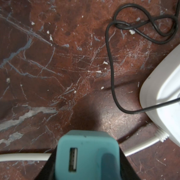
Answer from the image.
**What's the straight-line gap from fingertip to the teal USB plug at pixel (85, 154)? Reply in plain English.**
The separation between the fingertips and the teal USB plug at pixel (85, 154) measures 34 mm.

